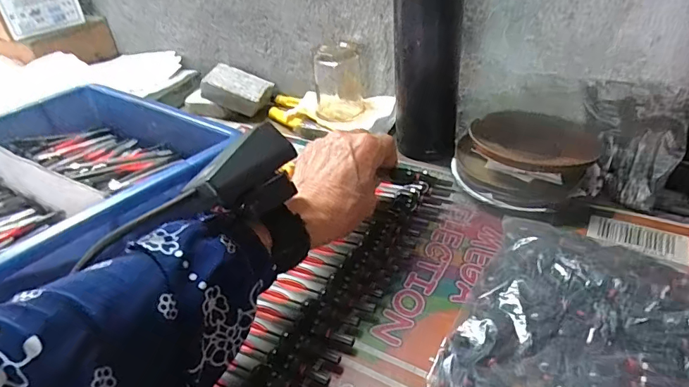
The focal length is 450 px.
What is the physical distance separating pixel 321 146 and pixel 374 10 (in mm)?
240

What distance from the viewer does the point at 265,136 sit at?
0.895 feet

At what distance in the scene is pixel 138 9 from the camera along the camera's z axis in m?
0.679

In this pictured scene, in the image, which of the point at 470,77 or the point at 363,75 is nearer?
the point at 470,77

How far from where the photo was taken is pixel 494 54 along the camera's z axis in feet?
1.528

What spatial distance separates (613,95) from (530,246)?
0.205m

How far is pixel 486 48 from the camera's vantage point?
46.6 cm

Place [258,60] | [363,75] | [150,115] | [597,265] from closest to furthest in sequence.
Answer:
[597,265] < [150,115] < [363,75] < [258,60]

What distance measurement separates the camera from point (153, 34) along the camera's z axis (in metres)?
0.694

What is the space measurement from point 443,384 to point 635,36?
35.0cm

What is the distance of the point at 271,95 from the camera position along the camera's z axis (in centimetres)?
61.9

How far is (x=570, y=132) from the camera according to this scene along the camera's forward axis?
44.5cm

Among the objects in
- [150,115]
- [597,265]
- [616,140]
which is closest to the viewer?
[597,265]

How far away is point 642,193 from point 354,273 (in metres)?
0.261

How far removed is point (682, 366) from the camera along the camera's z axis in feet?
0.782

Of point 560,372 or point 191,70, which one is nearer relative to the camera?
point 560,372

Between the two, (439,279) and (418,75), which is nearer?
(439,279)

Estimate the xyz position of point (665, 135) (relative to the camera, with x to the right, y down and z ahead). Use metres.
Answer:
(0.273, -0.049, 0.380)

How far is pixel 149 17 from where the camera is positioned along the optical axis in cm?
68.0

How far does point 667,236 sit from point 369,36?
0.355 m

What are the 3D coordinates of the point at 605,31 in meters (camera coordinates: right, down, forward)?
(0.238, -0.148, 0.407)

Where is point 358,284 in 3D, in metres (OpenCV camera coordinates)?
(0.010, 0.067, 0.330)

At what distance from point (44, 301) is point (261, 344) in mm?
148
